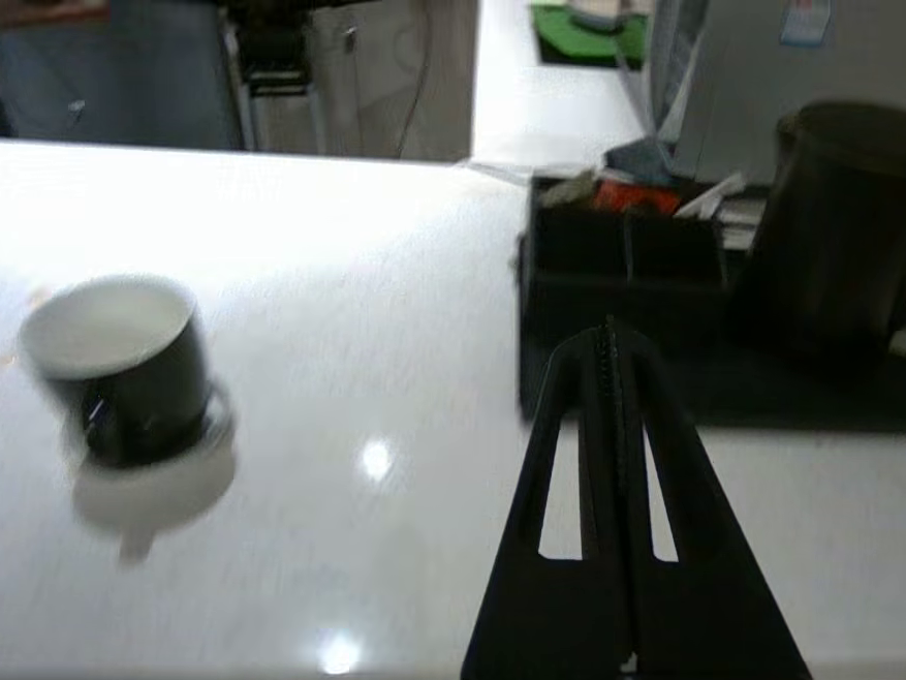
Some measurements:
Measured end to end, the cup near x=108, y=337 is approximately 115 millimetres.
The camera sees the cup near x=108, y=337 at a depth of 363 millimetres.
